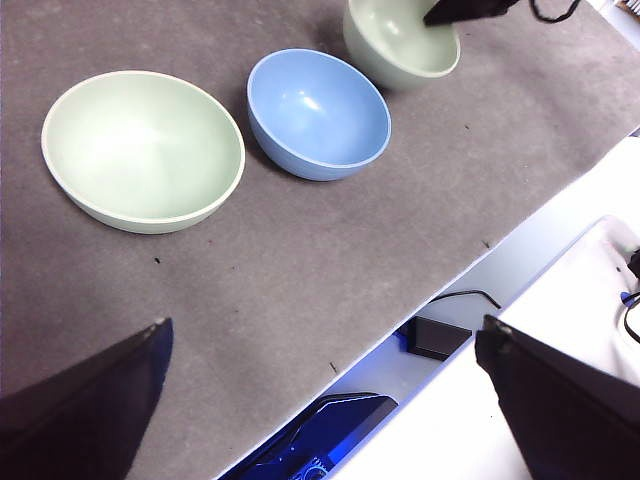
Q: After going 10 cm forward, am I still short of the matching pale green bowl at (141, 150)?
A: yes
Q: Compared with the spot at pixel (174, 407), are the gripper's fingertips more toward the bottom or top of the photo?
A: top
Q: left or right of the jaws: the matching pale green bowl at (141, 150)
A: left
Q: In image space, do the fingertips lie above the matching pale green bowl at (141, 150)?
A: no
